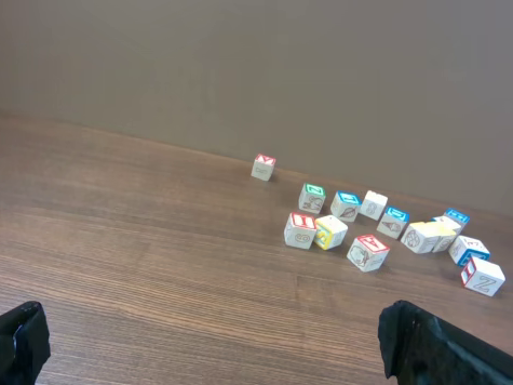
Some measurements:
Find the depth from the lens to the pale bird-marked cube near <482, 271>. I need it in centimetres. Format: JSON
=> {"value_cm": 40.9}
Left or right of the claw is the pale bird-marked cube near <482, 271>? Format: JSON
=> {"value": "right"}
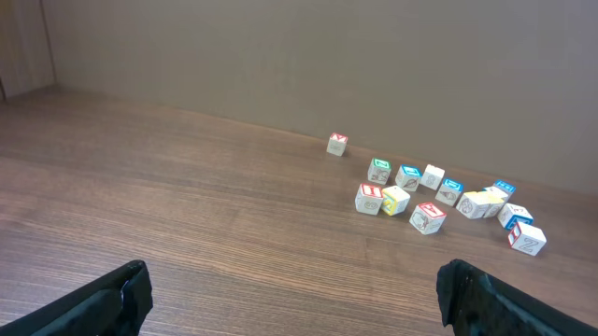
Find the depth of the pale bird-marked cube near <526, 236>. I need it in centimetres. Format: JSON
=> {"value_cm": 40.9}
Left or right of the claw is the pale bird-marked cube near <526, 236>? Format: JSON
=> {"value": "right"}
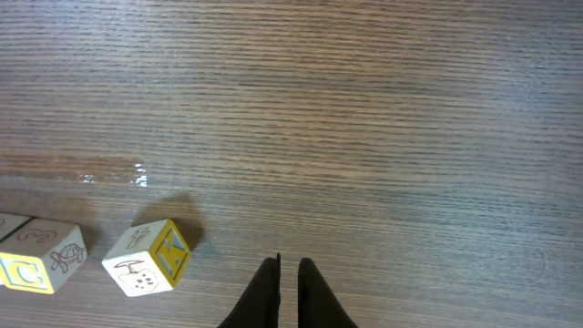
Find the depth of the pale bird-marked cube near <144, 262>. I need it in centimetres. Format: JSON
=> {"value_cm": 15.4}
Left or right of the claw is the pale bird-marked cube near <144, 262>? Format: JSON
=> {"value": "left"}
